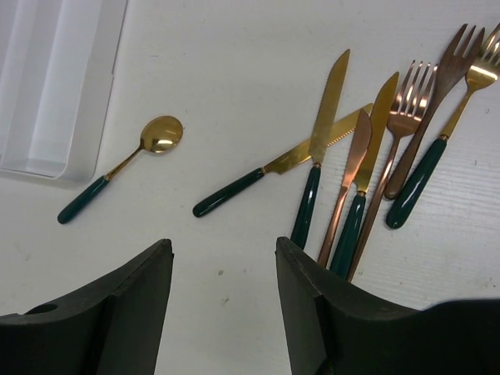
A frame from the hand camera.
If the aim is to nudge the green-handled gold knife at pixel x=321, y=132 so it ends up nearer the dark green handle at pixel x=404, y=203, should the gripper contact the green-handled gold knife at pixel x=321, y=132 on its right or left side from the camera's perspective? Left.
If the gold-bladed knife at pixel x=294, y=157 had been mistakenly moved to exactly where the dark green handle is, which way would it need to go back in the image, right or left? Left.
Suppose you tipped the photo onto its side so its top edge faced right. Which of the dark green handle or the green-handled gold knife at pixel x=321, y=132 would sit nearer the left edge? The dark green handle.
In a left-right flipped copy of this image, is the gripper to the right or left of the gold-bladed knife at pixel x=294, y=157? Right.
